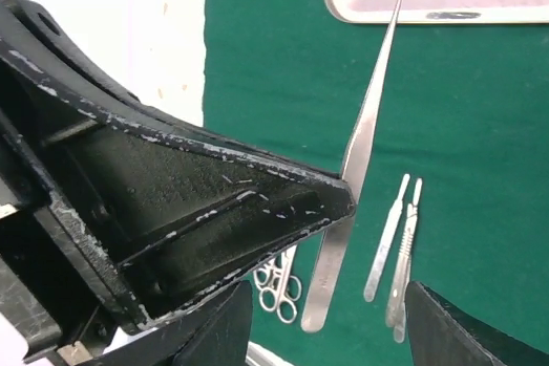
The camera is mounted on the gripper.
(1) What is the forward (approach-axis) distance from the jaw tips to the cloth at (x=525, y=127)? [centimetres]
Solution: The cloth at (x=525, y=127): 14.8 centimetres.
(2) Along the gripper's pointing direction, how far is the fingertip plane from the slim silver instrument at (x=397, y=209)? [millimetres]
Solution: Approximately 158 millimetres.
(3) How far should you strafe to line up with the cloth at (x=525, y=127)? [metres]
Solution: 0.128 metres right or so.
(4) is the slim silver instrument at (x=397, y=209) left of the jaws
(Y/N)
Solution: N
